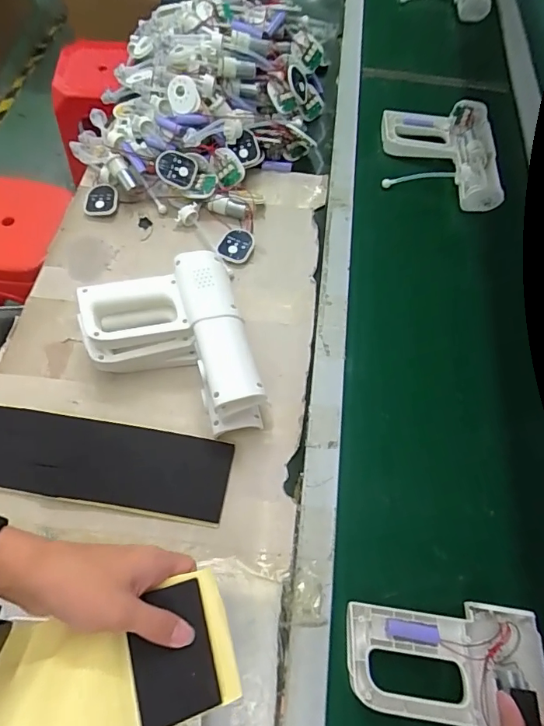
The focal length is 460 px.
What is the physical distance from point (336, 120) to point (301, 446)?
612 mm

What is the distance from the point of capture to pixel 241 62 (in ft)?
2.356

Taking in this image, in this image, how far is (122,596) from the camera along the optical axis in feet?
1.077

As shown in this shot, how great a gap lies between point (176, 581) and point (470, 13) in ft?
4.064

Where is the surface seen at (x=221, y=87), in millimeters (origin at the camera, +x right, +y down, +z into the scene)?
(-80, -441, 730)

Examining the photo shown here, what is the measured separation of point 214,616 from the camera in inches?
14.92

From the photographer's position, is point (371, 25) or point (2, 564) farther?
point (371, 25)

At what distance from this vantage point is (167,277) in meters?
0.572

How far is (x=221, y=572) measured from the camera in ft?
1.588

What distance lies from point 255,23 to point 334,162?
0.249 meters

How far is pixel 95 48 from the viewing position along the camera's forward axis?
4.419 ft

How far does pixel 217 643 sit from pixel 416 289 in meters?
0.521

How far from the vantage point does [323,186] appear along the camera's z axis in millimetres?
741

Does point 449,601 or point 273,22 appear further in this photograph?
point 273,22

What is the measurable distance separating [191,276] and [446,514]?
42.0cm

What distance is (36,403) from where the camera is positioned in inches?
22.59

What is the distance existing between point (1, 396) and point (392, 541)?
51.4 centimetres

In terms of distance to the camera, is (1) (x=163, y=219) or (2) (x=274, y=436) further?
(1) (x=163, y=219)

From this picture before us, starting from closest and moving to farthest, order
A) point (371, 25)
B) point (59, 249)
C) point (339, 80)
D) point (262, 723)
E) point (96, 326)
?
1. point (262, 723)
2. point (96, 326)
3. point (59, 249)
4. point (339, 80)
5. point (371, 25)

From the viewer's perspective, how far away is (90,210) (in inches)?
28.72

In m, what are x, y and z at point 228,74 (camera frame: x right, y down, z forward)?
(-0.070, -0.458, 0.723)

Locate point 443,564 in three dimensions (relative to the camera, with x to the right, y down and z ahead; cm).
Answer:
(19.0, 22.4, 50.6)

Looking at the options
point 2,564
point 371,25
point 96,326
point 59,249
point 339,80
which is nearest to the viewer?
point 2,564
